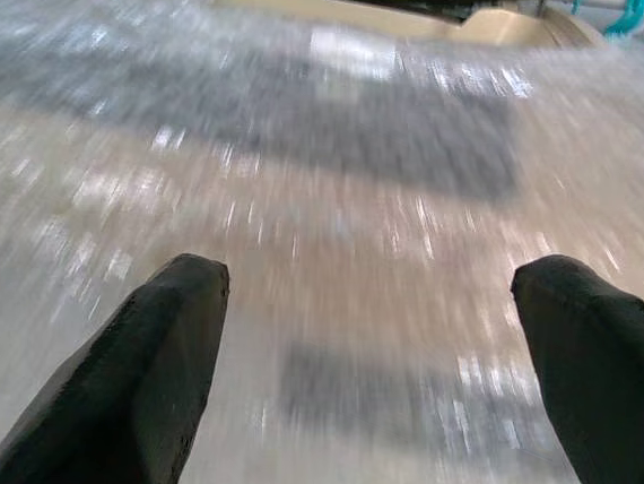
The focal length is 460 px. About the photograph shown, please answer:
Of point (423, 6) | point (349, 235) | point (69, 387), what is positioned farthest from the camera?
point (423, 6)

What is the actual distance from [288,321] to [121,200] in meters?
0.068

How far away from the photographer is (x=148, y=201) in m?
0.147

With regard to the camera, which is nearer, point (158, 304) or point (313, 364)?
point (158, 304)

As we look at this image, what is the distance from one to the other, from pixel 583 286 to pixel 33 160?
163 mm

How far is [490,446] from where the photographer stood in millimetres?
163

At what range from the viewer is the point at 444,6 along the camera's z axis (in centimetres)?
43.5

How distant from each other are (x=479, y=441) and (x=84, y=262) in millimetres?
152

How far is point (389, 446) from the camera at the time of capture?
0.165 metres

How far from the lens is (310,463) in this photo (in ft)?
0.572

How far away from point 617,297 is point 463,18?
0.430 meters

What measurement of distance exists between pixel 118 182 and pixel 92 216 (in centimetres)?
1.5

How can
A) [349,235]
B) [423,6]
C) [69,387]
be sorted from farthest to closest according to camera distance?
[423,6], [349,235], [69,387]

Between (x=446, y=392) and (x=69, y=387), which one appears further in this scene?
(x=446, y=392)

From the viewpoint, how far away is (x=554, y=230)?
5.53 inches

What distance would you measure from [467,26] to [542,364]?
418 millimetres

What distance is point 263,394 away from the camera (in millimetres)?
168

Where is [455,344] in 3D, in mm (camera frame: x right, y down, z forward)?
(47, 36, 158)

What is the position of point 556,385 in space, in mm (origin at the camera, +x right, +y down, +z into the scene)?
(44, 27, 83)

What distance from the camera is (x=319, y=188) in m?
0.148

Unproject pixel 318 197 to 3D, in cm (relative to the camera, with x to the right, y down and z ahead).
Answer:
(-0.1, -1.5, 14.8)

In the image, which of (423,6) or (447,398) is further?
(423,6)

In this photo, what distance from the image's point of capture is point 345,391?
167mm
